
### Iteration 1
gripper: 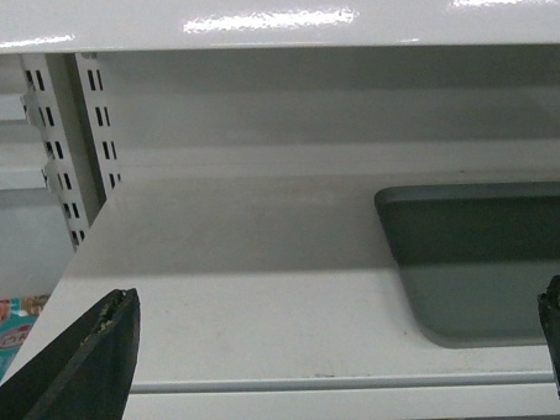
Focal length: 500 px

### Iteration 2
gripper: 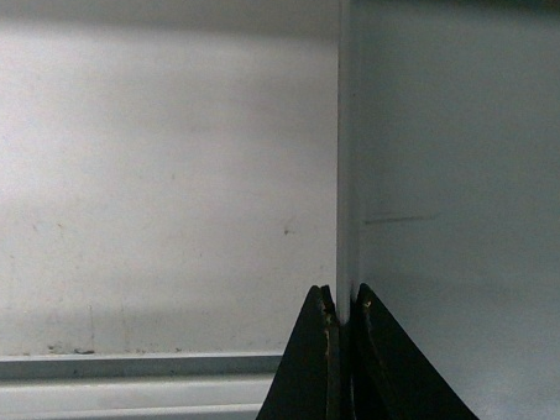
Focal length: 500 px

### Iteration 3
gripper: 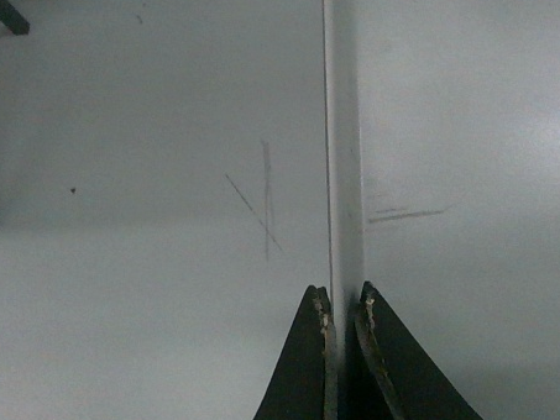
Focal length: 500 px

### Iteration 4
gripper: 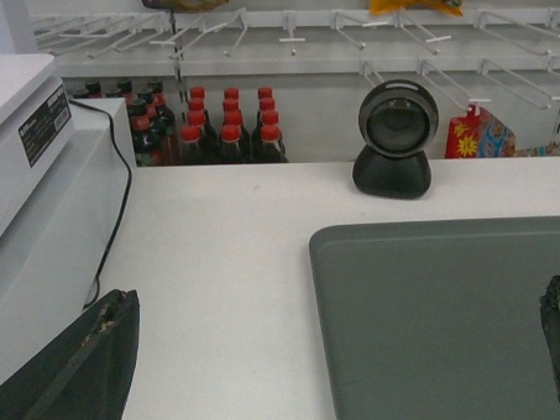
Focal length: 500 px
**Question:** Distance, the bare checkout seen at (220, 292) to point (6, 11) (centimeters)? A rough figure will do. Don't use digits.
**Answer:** thirty-five centimetres

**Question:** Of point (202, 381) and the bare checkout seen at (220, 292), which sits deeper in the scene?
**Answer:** the bare checkout seen at (220, 292)

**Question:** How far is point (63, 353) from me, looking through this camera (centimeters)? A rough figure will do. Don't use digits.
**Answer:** eight centimetres

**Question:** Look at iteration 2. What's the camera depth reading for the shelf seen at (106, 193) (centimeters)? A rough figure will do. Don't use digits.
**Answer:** nineteen centimetres

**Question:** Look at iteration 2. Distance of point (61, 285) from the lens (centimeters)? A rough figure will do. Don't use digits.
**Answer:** eighteen centimetres

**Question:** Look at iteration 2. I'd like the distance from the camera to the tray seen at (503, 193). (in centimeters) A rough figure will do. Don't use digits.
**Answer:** eleven centimetres

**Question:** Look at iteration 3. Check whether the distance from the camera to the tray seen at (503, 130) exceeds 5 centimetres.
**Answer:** yes

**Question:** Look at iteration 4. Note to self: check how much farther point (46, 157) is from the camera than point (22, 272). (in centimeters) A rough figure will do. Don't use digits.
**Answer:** seven centimetres

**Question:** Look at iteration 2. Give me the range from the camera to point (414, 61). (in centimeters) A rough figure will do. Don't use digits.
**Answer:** twelve centimetres

